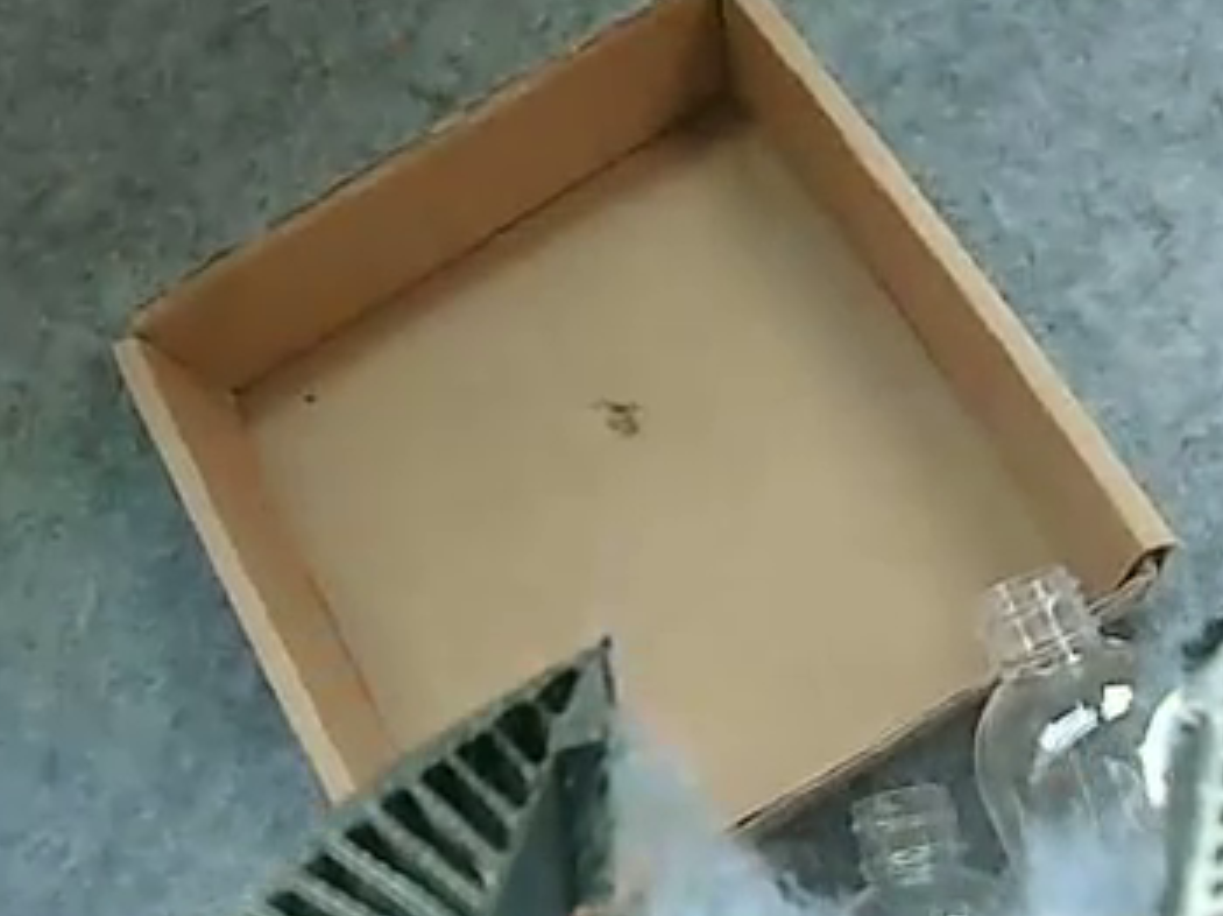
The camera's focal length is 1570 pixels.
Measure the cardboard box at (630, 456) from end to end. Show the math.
True span ≈ 15.4 cm
Opposite edges: (266, 678), (965, 253)
Span in the image = sqrt((965 - 266)^2 + (678 - 253)^2) = 818 px
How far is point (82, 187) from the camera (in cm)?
39.1
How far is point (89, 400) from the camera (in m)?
0.371
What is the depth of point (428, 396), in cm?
35.4
